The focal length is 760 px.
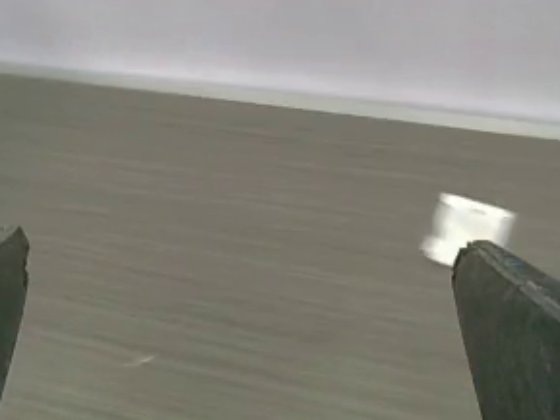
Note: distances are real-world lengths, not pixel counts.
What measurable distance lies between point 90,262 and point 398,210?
30.1 centimetres

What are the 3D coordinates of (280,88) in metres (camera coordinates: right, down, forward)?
(-0.001, -0.140, 0.861)

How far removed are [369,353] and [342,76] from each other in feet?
1.081

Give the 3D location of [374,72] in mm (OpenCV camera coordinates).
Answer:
(102, -149, 816)

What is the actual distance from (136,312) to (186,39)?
0.334m

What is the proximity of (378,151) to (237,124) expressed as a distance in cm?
15.8

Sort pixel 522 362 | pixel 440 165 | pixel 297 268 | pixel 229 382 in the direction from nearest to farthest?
pixel 522 362
pixel 229 382
pixel 297 268
pixel 440 165

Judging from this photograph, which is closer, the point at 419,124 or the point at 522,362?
the point at 522,362

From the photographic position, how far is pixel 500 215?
70.5cm

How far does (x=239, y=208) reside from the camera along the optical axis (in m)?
0.753

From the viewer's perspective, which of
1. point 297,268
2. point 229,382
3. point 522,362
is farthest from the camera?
point 297,268

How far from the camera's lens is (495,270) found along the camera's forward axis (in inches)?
5.09

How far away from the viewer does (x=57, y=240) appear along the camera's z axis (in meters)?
0.758

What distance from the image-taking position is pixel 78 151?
0.830 metres

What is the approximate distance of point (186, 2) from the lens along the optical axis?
0.817m

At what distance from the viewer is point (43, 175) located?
817mm

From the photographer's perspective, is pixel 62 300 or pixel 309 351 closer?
pixel 309 351

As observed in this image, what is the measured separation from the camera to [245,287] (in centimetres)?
69.7

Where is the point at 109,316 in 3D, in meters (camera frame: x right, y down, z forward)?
(-0.157, 0.097, 0.698)

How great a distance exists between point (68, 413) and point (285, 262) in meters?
0.230

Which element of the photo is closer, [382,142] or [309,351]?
[309,351]

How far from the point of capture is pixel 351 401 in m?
0.620

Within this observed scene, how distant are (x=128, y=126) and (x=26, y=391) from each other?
314 mm
